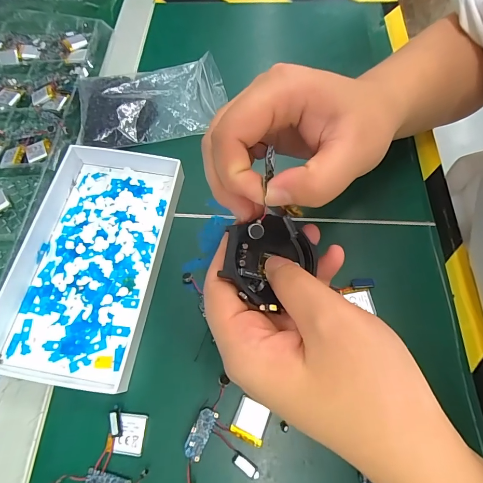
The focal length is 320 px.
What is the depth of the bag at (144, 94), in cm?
31.7
